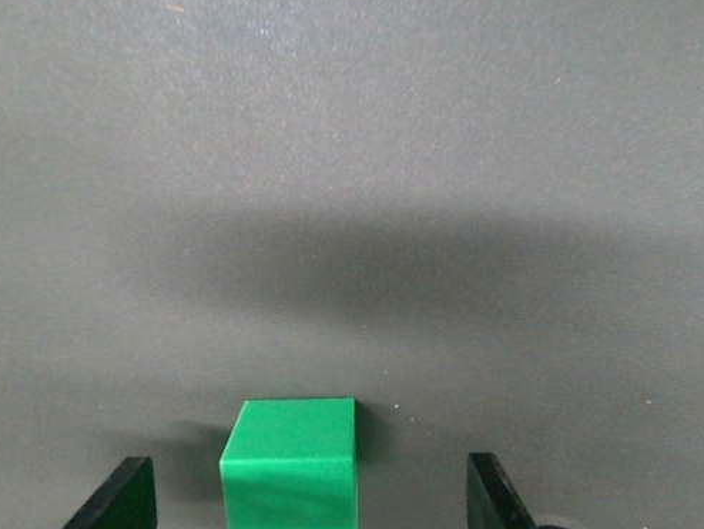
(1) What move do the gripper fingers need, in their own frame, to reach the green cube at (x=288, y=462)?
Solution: 0.5 cm to the left, then 1.7 cm up, then 1.8 cm back
